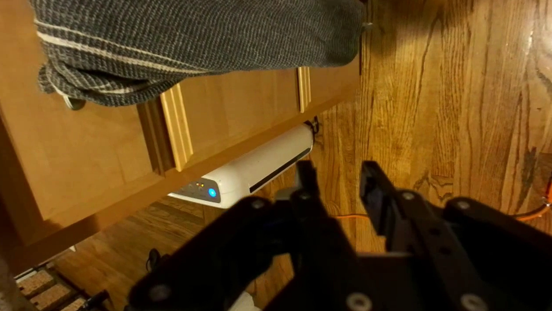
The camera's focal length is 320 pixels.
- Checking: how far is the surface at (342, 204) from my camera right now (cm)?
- Somewhere near 120.8 cm.
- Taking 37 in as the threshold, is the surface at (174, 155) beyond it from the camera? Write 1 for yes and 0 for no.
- 0
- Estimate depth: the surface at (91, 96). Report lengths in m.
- The depth is 0.261 m.
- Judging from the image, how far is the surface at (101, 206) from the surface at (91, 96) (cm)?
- Approximately 11.9 cm.
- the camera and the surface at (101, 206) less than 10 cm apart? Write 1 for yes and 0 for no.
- 0
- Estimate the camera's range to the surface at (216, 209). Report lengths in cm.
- Looks like 161.1 cm.
